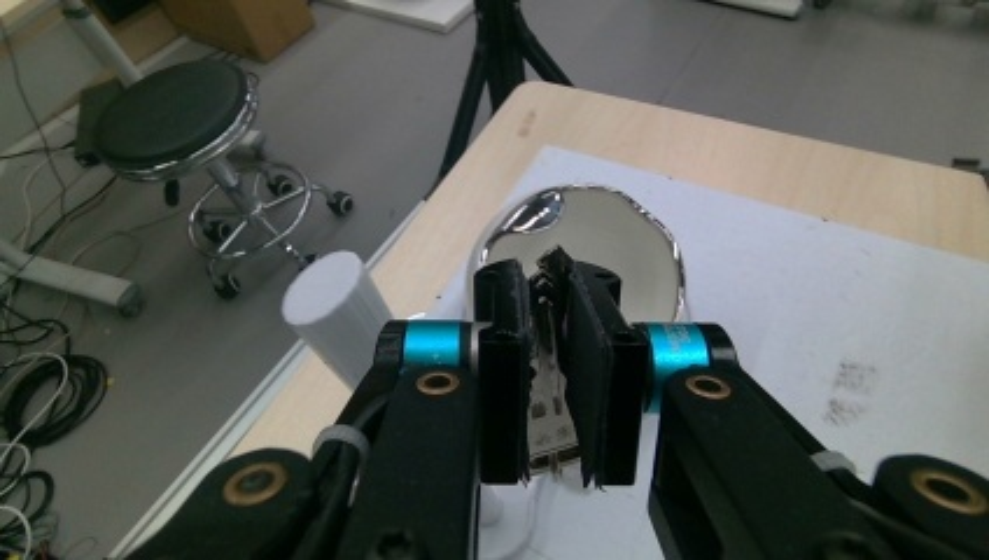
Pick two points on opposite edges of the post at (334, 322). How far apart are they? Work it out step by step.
Physical size ≈ 1.8 cm
Opposite edges: (311, 345), (374, 286)
Size in the image = √((374 - 311)² + (345 - 286)²) = 86 px
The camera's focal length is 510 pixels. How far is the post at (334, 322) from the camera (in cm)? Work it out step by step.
Depth = focal length × physical size / size in the image = 510 × 1.8 / 86 = 10.7 cm
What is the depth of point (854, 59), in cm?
149.5
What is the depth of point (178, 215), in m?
1.50
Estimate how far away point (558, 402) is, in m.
0.11
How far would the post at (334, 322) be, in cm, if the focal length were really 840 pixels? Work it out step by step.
Depth = focal length × physical size / size in the image = 840 × 1.8 / 86 = 17.6 cm
